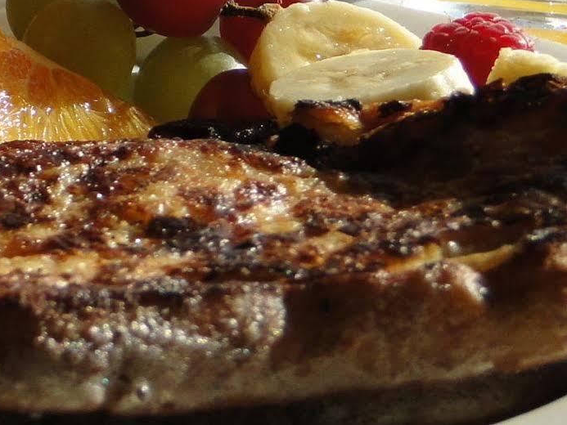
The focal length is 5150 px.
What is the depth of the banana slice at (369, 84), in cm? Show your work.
Opposite edges: (268, 96), (465, 69)
Physical size ≈ 3.1 cm
Apparent size = sqrt((465 - 268)^2 + (96 - 69)^2) = 199 px
Distance = focal length * physical size / apparent size = 5150 * 3.1 / 199 = 80.2 cm
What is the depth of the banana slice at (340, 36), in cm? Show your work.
Opposite edges: (253, 87), (418, 37)
Physical size ≈ 2.8 cm
Apparent size = sqrt((418 - 253)^2 + (87 - 37)^2) = 172 px
Distance = focal length * physical size / apparent size = 5150 * 2.8 / 172 = 83.8 cm
